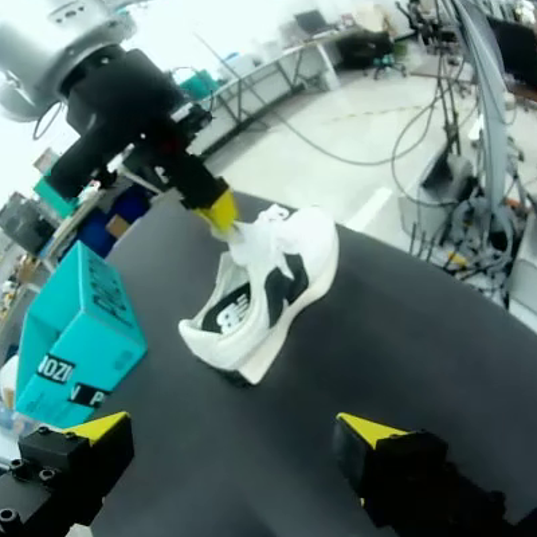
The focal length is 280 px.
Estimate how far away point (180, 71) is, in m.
2.163
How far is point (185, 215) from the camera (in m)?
0.756
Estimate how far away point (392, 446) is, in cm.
6.3
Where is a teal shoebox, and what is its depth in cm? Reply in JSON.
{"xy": [82, 344], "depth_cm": 43.7}
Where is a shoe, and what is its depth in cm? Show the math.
Pixel: (279, 261)
Edge pixels: (221, 262), (302, 309)
Size in pixels = √((302 − 221)² + (309 − 262)²) = 94 px
Physical size ≈ 12.6 cm
Distance = focal length × physical size / size in pixels = 280 × 12.6 / 94 = 37.5 cm
